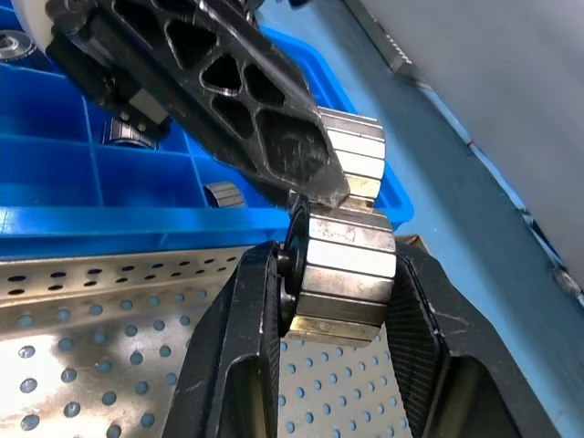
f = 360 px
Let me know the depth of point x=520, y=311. 40.6 centimeters.
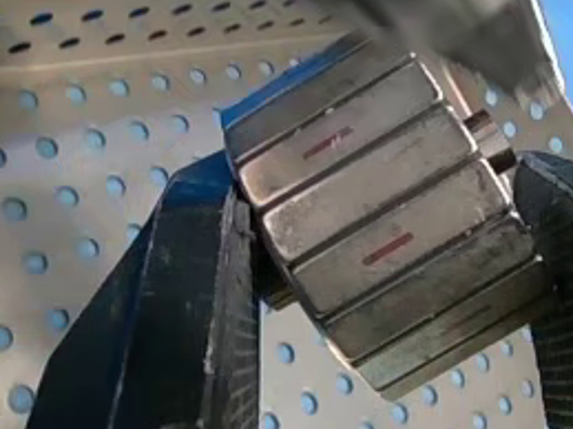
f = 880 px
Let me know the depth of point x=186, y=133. 25.5 centimeters.
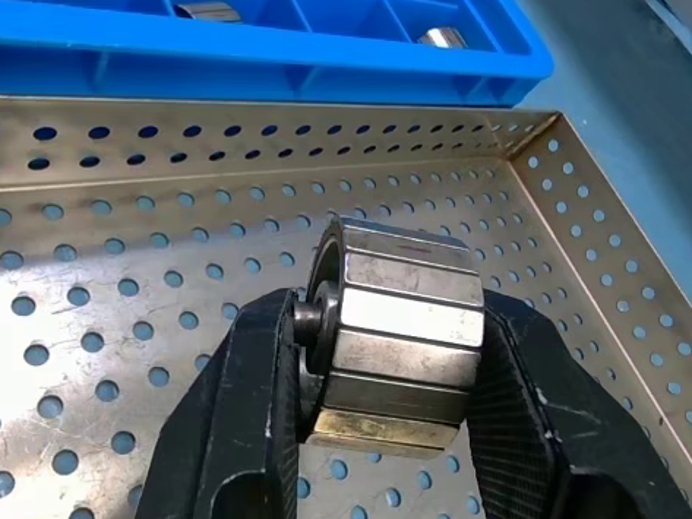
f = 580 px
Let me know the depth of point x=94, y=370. 15.4 centimeters.
